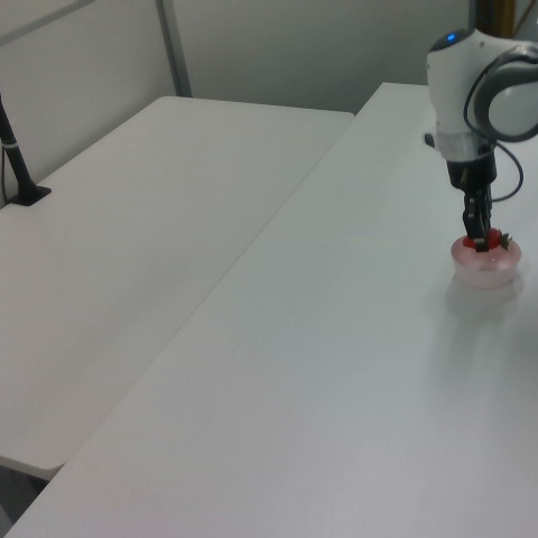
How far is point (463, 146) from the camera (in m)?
1.018
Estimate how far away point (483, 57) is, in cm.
96.0
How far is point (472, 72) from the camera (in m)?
0.962
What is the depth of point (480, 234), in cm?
109.0
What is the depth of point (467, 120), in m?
0.998
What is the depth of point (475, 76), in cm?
96.6
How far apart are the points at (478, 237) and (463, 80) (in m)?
0.258
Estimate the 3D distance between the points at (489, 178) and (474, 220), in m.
0.068
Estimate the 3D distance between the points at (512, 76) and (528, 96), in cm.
3.3
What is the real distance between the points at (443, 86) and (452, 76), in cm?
2.0
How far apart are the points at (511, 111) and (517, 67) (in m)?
0.060
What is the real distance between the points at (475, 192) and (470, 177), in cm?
2.7
